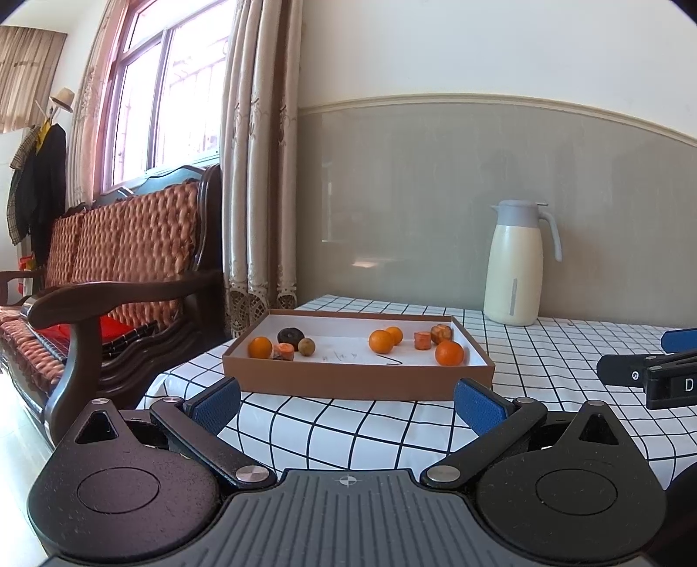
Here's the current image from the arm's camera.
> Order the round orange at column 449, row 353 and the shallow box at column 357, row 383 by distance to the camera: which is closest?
The shallow box.
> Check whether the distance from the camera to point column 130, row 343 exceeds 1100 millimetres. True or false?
False.
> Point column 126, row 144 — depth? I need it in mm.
About 1520 millimetres.
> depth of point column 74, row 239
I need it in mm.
About 1245 millimetres.
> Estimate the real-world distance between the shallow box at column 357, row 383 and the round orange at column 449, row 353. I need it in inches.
About 6.2 inches.
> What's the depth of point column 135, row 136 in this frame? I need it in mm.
About 1467 millimetres.
